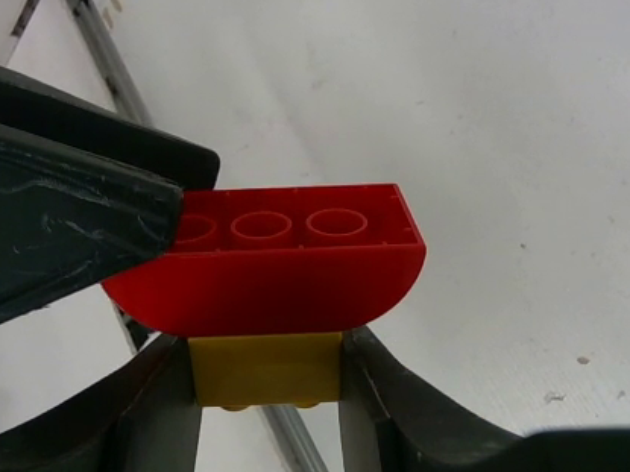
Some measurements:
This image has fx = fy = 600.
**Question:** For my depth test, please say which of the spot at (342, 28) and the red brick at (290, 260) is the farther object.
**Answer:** spot at (342, 28)

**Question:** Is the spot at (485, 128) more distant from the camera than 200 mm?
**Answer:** Yes.

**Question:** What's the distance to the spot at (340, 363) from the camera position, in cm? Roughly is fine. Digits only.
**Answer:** 13

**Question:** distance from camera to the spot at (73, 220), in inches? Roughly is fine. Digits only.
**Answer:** 4

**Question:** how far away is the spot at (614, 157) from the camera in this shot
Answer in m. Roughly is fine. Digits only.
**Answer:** 0.32

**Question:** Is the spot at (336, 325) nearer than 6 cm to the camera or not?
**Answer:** No.

